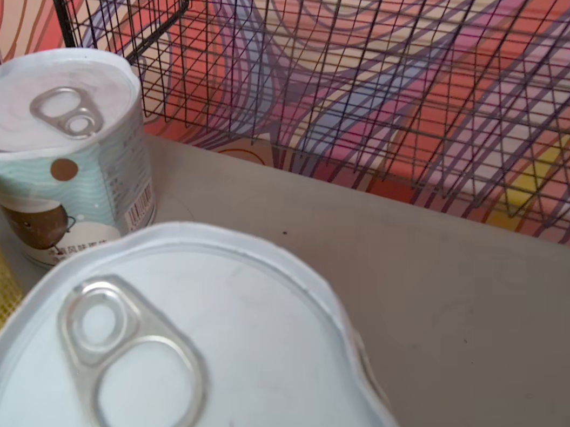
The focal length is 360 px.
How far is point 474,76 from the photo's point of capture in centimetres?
35.2

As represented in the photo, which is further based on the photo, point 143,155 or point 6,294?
point 143,155

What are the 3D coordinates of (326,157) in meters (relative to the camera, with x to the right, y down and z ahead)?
(0.038, -0.056, 0.424)

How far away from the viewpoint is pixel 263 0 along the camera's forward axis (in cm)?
33.9

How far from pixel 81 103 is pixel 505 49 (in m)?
0.32

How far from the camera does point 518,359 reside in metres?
0.16

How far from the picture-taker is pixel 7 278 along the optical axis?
10.3 cm

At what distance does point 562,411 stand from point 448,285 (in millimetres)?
50

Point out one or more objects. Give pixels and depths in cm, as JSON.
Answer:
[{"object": "basket", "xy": [409, 55], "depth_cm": 35.0}]

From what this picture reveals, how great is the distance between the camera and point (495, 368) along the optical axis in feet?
0.51

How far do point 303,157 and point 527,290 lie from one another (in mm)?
274

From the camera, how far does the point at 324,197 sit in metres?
0.20

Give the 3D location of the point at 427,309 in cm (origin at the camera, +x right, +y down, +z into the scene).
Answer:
(5.4, 3.7, 16.9)

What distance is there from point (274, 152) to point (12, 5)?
14.13 inches

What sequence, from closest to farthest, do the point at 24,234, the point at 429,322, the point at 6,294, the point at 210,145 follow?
the point at 6,294
the point at 24,234
the point at 429,322
the point at 210,145

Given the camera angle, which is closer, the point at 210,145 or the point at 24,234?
the point at 24,234

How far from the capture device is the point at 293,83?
0.38 metres

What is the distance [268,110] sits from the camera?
1.326 ft
